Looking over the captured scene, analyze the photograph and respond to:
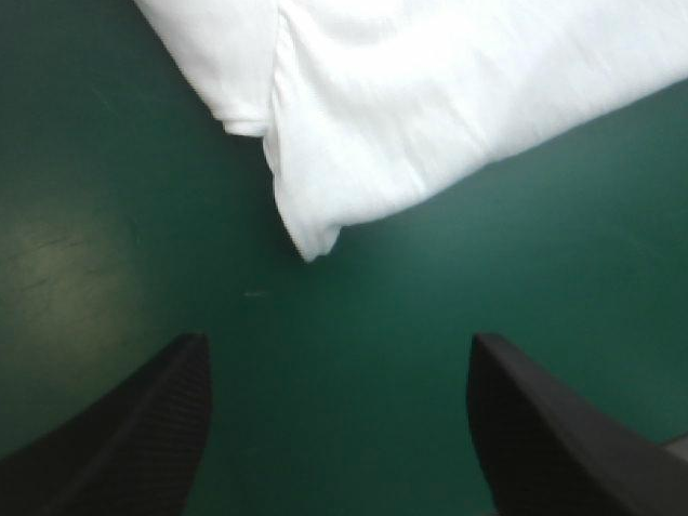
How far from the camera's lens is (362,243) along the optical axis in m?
0.205

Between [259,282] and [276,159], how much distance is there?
0.175ft

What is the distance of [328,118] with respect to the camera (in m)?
0.171

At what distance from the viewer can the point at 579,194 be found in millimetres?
213

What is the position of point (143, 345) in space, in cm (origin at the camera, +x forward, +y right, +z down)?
(20.0, -7.4, 3.2)

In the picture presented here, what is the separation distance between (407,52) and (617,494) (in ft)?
0.482

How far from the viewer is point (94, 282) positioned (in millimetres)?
193

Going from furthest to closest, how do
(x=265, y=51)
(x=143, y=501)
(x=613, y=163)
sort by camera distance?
(x=613, y=163) > (x=265, y=51) > (x=143, y=501)

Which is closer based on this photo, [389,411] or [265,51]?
[265,51]

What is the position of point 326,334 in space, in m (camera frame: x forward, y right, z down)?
(0.209, -0.007, 0.030)

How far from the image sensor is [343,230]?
0.203 metres

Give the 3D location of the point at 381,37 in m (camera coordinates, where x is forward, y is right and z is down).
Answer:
(0.176, 0.012, -0.074)

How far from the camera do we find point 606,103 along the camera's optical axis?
0.617 feet

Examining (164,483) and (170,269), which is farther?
(170,269)

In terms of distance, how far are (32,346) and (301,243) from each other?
0.348 ft

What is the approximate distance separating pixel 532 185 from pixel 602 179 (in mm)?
29

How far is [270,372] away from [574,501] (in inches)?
5.84

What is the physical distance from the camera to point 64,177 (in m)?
0.185

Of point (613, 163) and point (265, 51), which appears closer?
point (265, 51)

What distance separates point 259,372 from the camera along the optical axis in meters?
0.209

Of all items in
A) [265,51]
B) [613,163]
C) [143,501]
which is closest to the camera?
[143,501]

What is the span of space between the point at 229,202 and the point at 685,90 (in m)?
0.183

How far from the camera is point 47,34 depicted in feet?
0.579
